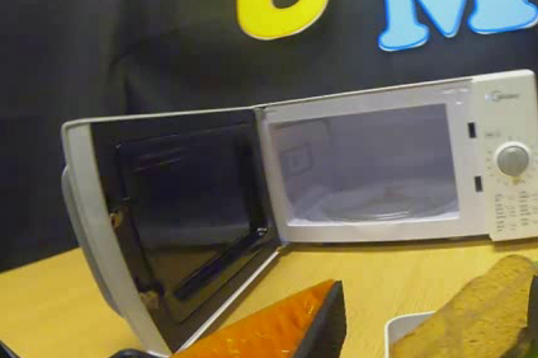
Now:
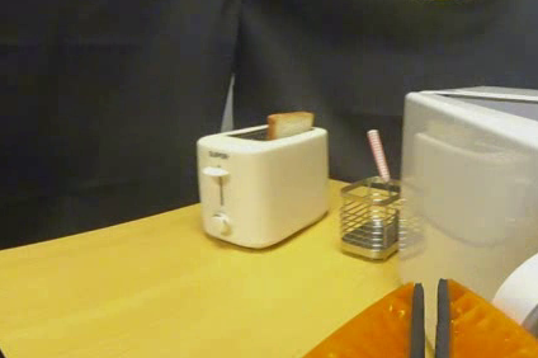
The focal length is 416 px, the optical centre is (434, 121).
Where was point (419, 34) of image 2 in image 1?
[270, 70]
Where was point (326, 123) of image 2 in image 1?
hidden
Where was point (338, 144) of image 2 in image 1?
hidden
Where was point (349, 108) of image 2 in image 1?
hidden
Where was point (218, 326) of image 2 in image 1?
hidden
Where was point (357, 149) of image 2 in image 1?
hidden
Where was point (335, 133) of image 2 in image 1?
hidden
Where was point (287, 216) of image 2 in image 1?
hidden
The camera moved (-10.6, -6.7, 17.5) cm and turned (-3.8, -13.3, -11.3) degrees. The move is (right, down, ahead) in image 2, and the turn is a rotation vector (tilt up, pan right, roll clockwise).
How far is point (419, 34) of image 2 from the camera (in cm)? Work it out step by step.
Same point in image 1: (270, 70)
Lens distortion: too large to triangulate
Estimated depth ≈ 81.7 cm
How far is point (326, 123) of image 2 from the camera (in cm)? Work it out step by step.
Same point in image 1: hidden, so can't triangulate
Estimated depth ≈ 92.2 cm
